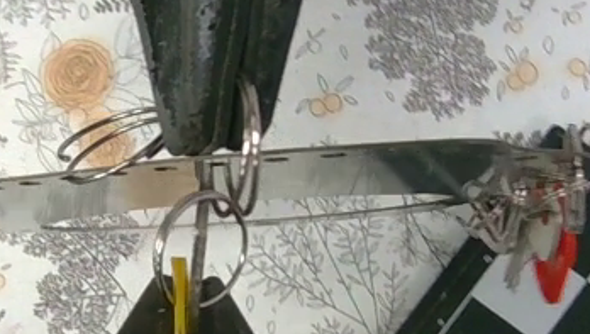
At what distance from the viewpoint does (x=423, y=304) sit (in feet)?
1.112

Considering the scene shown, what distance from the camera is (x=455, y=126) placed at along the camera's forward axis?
1.237 feet

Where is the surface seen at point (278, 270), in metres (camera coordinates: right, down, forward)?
(-0.009, 0.051, 0.361)

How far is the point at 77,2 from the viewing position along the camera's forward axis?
392mm

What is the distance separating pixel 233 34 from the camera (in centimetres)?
11.2

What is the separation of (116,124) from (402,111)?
146mm

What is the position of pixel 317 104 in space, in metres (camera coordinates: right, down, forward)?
(0.010, -0.032, 0.380)

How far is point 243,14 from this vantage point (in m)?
0.111

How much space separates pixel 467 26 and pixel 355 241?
0.407 ft

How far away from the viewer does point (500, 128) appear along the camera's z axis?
0.377 m

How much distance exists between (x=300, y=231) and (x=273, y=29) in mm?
257

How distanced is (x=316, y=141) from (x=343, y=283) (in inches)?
2.84

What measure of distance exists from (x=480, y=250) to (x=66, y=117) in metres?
0.216

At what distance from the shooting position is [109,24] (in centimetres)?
38.9

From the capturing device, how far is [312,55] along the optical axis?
1.265 feet

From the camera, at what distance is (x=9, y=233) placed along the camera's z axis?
0.362m

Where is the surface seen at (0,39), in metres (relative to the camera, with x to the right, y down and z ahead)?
(-0.161, -0.070, 0.388)
